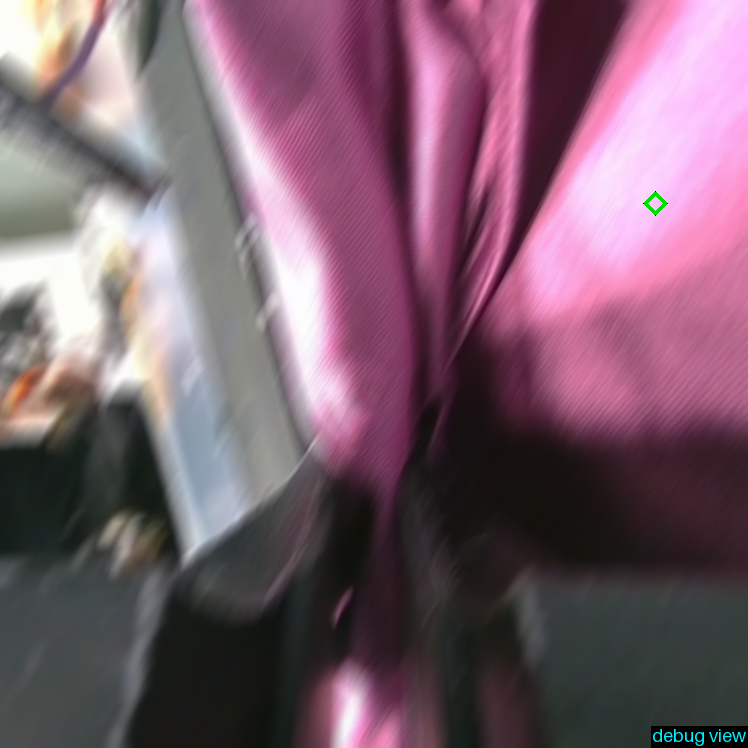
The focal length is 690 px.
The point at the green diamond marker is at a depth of 3 in.
